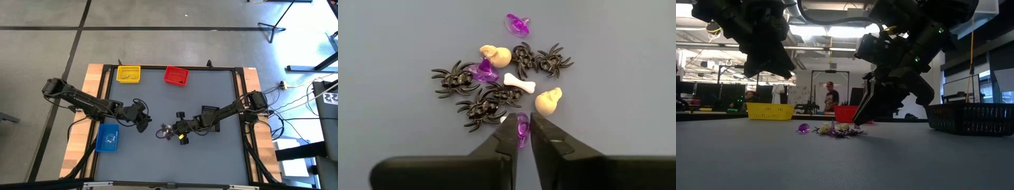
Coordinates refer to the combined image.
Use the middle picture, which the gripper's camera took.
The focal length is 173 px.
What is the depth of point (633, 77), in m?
0.156
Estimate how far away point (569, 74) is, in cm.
14.4
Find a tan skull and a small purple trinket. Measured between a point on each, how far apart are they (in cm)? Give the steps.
Tan skull: at (548, 101), depth: about 12.1 cm
Small purple trinket: at (523, 129), depth: about 12.0 cm
Gap across the image: about 2.6 cm
Depth gap = 12.1 - 12.0 = 0.1 cm
Distance = sqrt(gap across the image^2 + depth gap^2) = sqrt(2.6^2 + 0.1^2) = 2.6 cm
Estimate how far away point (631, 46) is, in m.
0.168
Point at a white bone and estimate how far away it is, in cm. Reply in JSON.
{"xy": [518, 82], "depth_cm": 12.8}
